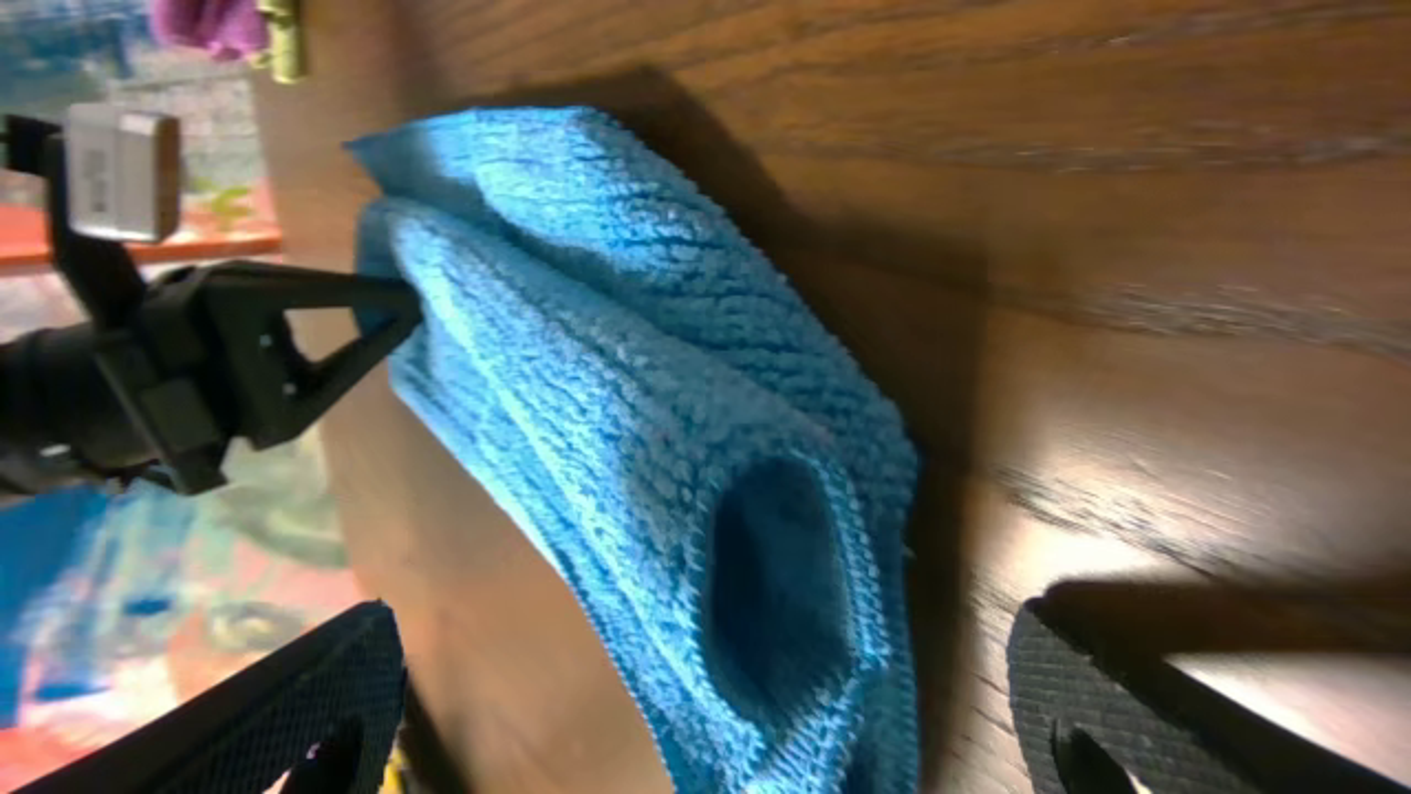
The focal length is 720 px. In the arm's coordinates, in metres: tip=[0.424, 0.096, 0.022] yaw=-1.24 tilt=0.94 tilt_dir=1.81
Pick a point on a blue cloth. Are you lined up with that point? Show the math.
Blue cloth: pixel (625, 373)
Where the gripper would land if lowered vertically: (702, 654)
Gap right in the image ≈ -0.027 m
Gap up in the image ≈ 0.032 m
Image right, in the arm's axes = (cos(yaw), sin(yaw)) = (cos(-1.24), sin(-1.24)) = (0.325, -0.946)
Image up, in the arm's axes = (-sin(yaw), cos(yaw)) = (0.946, 0.325)
Move = gap right * image right + gap up * image up = -0.027 * (0.325, -0.946) + 0.032 * (0.946, 0.325) = (0.021, 0.036) m
New position = tip + move = (0.424, 0.096) + (0.021, 0.036) = (0.445, 0.132) m
Distance to move = sqrt(0.021^2 + 0.036^2) = 0.042 m
Lined up (within 0.02 m)? 0.042 >= 0.02, so no
